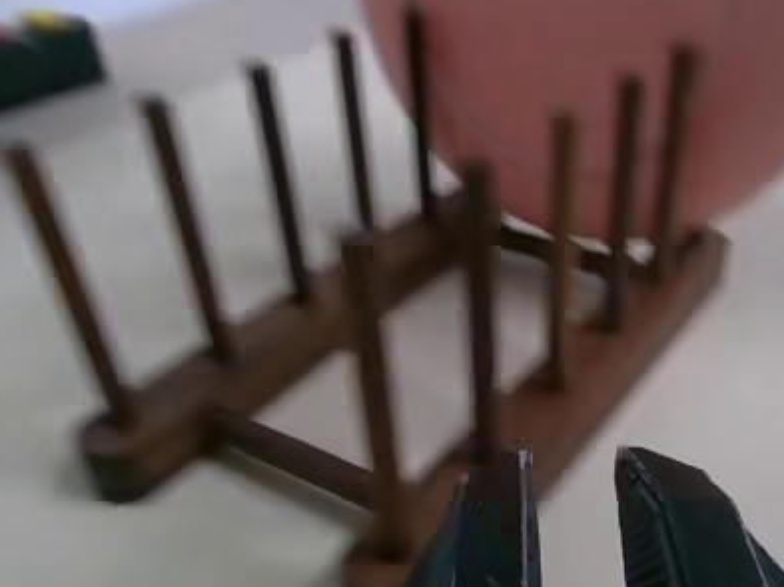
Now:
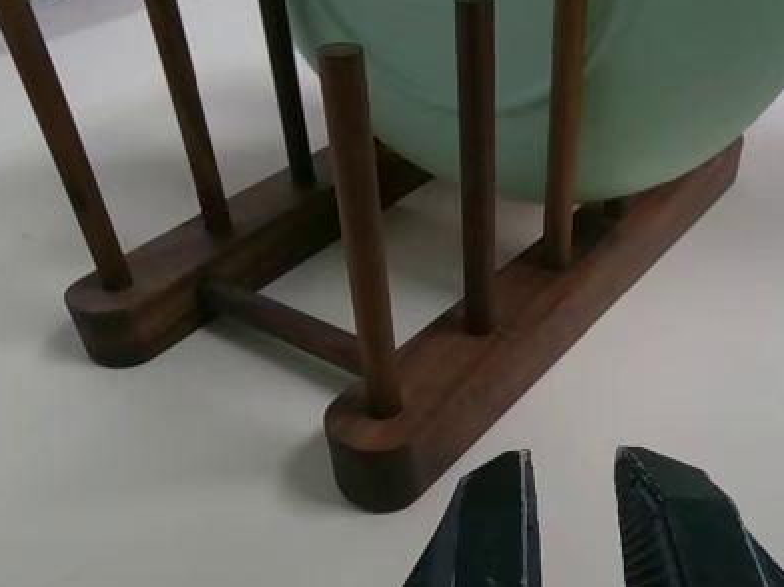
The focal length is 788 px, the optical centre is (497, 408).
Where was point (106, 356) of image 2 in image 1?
[112, 492]
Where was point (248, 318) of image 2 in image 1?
[255, 450]
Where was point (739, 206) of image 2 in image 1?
[733, 307]
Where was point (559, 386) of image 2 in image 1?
[569, 507]
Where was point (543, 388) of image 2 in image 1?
[553, 510]
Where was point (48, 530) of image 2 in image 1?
out of view
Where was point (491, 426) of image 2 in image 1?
hidden
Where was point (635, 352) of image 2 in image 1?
hidden
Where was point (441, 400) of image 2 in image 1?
hidden
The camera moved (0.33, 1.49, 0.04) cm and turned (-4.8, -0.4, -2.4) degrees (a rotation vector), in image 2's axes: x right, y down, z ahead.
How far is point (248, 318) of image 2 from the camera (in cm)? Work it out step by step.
In image 1: (255, 450)
Lens distortion: small
With the camera's turn undone = (255, 450) rotated by (4.8, 0.4, 2.4) degrees = (261, 374)
Parallax in y = 374 − 318 = 56 px
Pixels from centre = 374 − 408 = -34 px
Depth = (focal length × move down − pixels from centre × move ahead) ÷ parallax = (788 × 1.49 − (-34) × 0.04) ÷ 56 = (1174.12 − (-1.36)) ÷ 56 = 1175.48 ÷ 56 = 21.0 cm
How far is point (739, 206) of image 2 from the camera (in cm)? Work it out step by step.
In image 1: (733, 307)
Lens distortion: small
With the camera's turn undone = (733, 307) rotated by (4.8, 0.4, 2.4) degrees = (748, 249)
Parallax in y = 249 − 206 = 43 px
Pixels from centre = 249 − 408 = -159 px
Depth = (focal length × move down − pixels from centre × move ahead) ÷ parallax = (788 × 1.49 − (-159) × 0.04) ÷ 43 = (1174.12 − (-6.36)) ÷ 43 = 1180.48 ÷ 43 = 27.5 cm
